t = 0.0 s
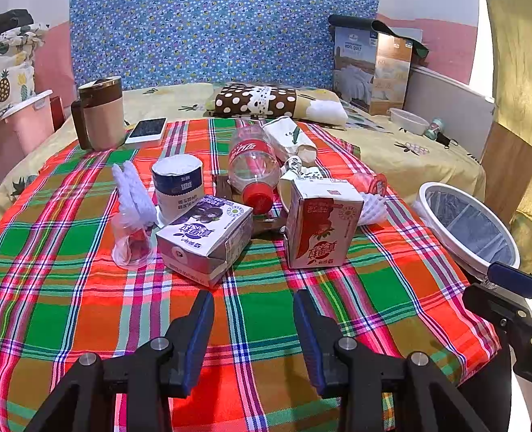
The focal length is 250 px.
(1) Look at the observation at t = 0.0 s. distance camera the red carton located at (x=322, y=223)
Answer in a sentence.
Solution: I'd estimate 18.9 cm.
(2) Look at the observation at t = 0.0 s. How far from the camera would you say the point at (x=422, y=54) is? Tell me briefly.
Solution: Depth: 103.2 cm.
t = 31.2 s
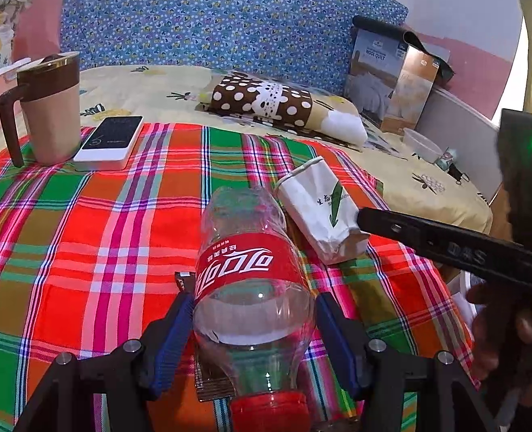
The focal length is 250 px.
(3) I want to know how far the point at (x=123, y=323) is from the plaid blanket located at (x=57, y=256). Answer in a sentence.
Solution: I get 8.2 cm.
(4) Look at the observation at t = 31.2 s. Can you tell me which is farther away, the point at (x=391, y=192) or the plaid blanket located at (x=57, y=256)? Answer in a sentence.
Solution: That would be the point at (x=391, y=192).
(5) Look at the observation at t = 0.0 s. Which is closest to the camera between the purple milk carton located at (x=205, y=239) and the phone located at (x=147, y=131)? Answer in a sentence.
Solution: Pretty sure it's the purple milk carton.
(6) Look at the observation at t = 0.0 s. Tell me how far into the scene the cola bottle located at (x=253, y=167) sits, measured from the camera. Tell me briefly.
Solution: Somewhere near 26.8 cm.
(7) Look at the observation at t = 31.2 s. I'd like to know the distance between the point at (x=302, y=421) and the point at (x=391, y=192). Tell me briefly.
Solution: Estimated: 61.4 cm.
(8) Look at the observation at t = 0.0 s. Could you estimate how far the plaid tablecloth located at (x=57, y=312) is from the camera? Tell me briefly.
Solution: 14.1 cm, roughly.
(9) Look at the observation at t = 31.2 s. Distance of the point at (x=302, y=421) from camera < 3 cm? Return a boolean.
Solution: false
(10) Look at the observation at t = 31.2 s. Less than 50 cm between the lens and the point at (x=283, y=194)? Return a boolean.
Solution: true
